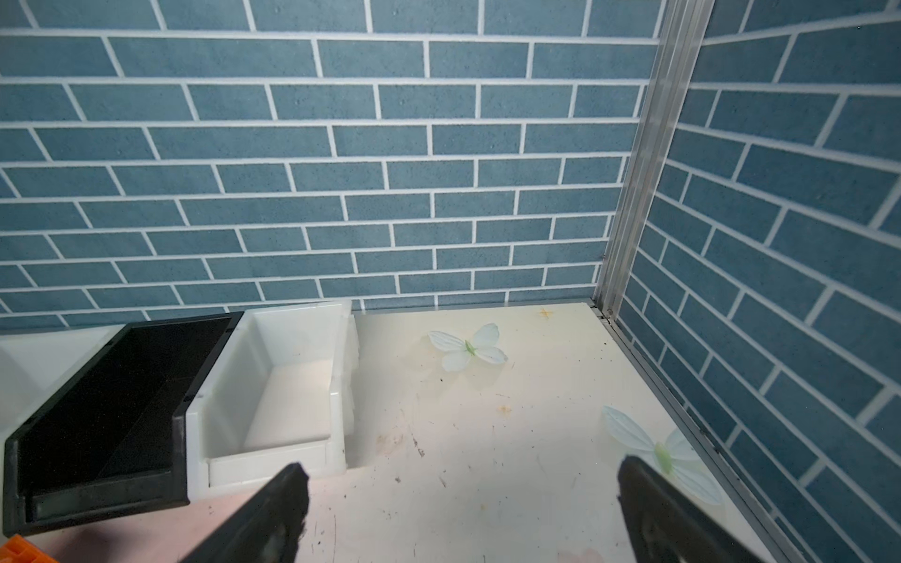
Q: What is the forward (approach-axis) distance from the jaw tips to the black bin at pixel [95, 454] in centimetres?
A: About 13.8 centimeters along the axis.
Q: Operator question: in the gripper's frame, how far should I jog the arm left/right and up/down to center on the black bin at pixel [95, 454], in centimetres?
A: The gripper should go 34.1 centimeters left and 17.3 centimeters down.
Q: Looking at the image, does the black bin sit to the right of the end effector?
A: no
